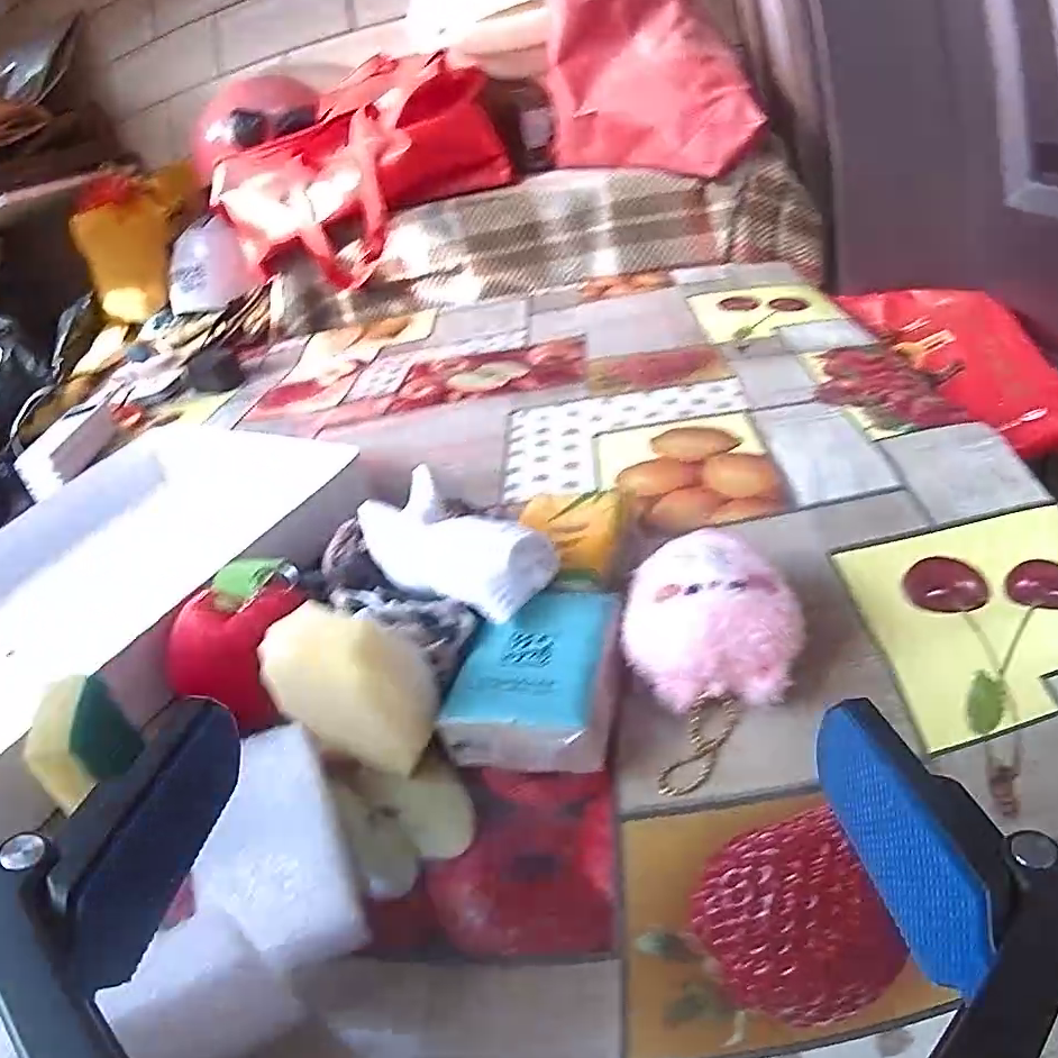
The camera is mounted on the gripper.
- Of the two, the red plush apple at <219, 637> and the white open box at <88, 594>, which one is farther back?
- The white open box.
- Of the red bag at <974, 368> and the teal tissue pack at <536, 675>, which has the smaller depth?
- The teal tissue pack.
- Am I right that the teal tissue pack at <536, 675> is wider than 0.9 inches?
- Yep.
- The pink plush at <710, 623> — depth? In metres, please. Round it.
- 0.22 metres.
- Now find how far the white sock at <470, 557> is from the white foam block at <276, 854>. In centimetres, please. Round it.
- 12 centimetres.
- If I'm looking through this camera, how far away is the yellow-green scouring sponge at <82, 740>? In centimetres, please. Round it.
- 20 centimetres.
